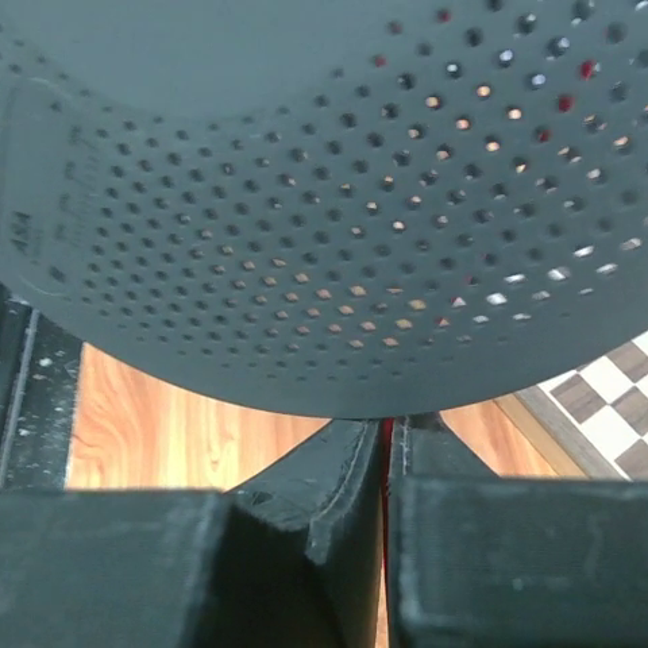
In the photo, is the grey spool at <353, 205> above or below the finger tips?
above

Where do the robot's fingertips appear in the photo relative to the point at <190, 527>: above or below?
above

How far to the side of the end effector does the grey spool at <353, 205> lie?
3 millimeters to the left

